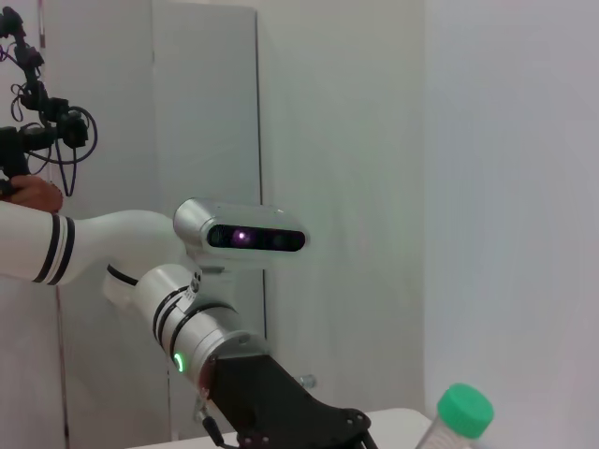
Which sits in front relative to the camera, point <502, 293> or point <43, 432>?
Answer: Point <502, 293>
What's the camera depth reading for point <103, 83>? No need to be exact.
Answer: 6 feet
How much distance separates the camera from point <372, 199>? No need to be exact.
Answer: 4 feet
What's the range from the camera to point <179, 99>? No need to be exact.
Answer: 7 feet
